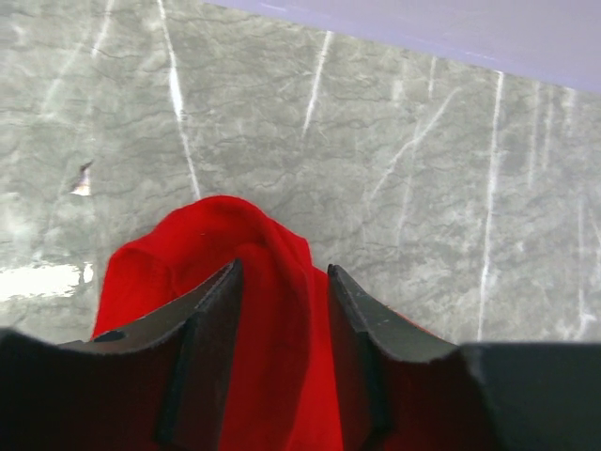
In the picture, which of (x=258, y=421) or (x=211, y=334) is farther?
(x=258, y=421)

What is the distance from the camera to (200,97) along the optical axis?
0.174m

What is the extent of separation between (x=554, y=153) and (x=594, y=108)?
0.083 metres

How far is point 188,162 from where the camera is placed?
0.556ft

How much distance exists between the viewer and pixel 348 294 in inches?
4.22

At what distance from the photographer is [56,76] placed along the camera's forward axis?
149mm

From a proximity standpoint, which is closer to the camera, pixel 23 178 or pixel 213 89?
pixel 23 178

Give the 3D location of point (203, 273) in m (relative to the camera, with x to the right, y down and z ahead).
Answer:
(-0.040, 0.019, 0.152)

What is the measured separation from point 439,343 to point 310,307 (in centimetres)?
8.4

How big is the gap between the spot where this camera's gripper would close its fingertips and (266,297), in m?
0.014

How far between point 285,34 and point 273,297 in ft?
0.461

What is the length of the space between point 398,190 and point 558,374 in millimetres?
198

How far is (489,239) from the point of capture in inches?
10.00

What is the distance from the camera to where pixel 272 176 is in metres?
0.187

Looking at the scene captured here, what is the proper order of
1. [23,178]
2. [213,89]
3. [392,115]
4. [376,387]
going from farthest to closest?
[392,115]
[213,89]
[23,178]
[376,387]

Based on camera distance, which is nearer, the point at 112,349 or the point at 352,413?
the point at 112,349

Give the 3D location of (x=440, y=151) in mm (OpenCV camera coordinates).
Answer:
(93, -50, 241)

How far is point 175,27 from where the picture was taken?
17.2 centimetres

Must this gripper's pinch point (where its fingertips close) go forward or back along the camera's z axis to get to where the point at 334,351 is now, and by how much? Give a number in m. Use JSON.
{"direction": "back", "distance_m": 0.025}

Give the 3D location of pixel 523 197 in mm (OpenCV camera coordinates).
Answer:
(169, -23, 274)

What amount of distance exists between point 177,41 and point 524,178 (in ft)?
0.842

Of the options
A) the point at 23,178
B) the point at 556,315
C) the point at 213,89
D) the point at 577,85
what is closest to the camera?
the point at 23,178

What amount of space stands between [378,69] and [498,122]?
0.110 m

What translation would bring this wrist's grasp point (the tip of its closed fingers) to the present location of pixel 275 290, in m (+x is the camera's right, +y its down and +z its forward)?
(-0.004, 0.009, 0.005)

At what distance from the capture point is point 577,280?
11.63 inches

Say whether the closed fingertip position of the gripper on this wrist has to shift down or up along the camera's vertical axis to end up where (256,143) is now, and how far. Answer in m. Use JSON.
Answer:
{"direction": "up", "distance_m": 0.060}

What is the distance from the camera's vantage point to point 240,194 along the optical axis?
179 millimetres
